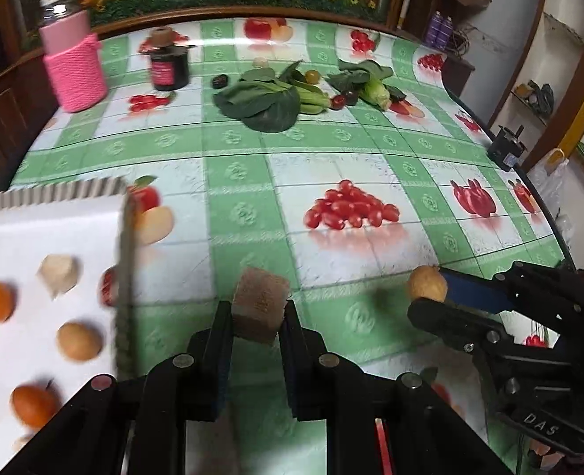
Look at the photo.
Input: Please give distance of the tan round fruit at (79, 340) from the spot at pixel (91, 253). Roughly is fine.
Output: 8 cm
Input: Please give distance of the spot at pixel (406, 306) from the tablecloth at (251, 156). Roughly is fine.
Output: 19 cm
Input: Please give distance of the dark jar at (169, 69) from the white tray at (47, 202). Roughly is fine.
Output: 24 cm
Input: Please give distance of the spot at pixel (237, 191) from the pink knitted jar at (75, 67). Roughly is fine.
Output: 28 cm
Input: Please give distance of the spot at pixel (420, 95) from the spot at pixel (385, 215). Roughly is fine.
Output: 38 cm
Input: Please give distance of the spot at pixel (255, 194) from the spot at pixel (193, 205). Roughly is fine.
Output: 5 cm
